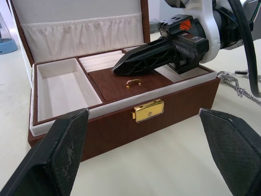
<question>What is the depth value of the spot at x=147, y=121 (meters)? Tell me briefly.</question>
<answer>Seen from the camera, the spot at x=147, y=121 lies at a depth of 0.180 meters.</answer>
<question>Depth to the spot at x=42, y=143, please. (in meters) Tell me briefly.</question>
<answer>The distance from the camera to the spot at x=42, y=143 is 0.061 meters.</answer>
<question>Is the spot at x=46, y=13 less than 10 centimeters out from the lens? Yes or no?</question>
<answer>no</answer>
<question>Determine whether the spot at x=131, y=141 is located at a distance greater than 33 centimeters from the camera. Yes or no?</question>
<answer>no</answer>
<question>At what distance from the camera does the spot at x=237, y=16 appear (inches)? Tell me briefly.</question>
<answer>In camera coordinates, the spot at x=237, y=16 has a depth of 5.4 inches.</answer>
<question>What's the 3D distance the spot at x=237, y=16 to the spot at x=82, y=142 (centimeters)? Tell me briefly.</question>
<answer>The distance separating the spot at x=237, y=16 and the spot at x=82, y=142 is roughly 16.1 centimeters.</answer>
